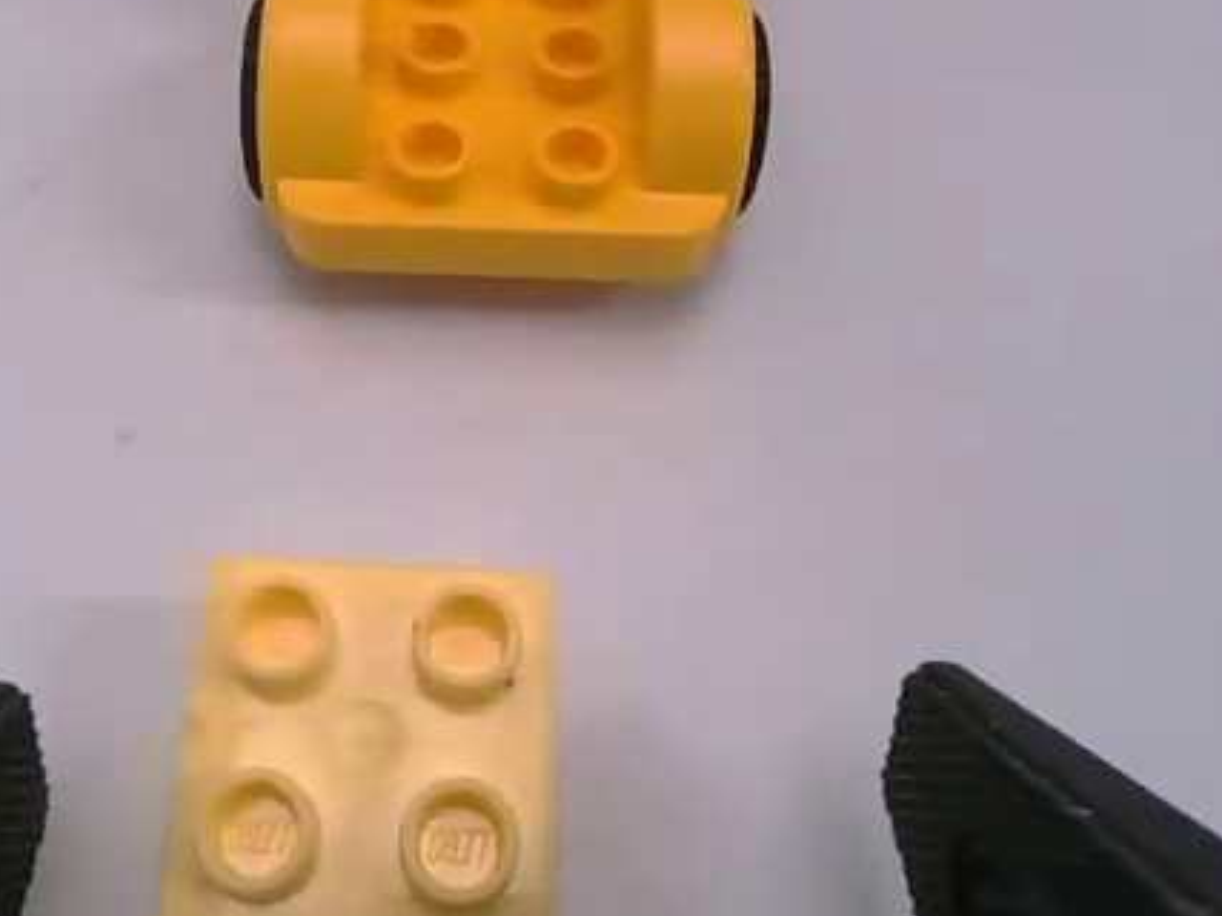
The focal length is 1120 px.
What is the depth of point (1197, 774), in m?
0.12
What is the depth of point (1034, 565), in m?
0.13
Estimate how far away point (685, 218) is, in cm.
12.5
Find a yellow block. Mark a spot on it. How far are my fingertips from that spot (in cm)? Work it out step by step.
Where the fingertips would meet: at (465, 737), depth ≈ 9.5 cm
Yellow block: at (359, 805), depth ≈ 9.1 cm
Forward = object depth - fingertip depth = 9.1 - 9.5 = -0.4 cm
Right of the fingertips ≈ -0.9 cm
Down from the fingertips ≈ 0.4 cm
Total distance = √(forward² + right² + down²) = √((-0.4)² + (-0.9)² + 0.4²) = 1.1 cm
